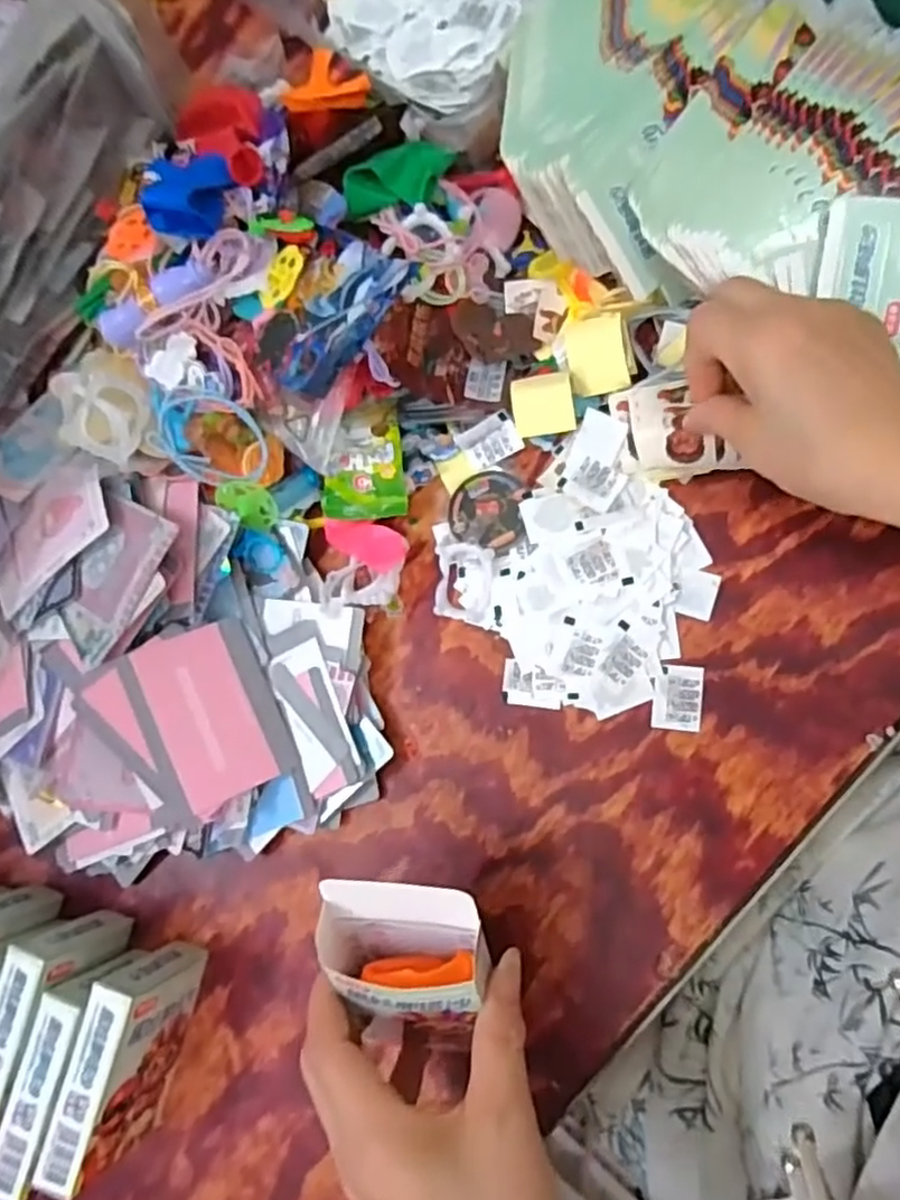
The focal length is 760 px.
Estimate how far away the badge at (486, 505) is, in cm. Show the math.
Opposite edges: (498, 469), (498, 552)
Real span ~ 4.5 cm
Span in pixels = 552 - 469 = 83 px
Distance from the camera = focal length * real span / span in pixels = 760 * 4.5 / 83 = 41.2 cm
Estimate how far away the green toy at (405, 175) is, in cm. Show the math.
Opposite edges: (342, 194), (455, 156)
Real span ~ 6.0 cm
Span in pixels = sqrt((455 - 342)**2 + (194 - 156)**2) = 119 px
Distance from the camera = focal length * real span / span in pixels = 760 * 6.0 / 119 = 38.3 cm
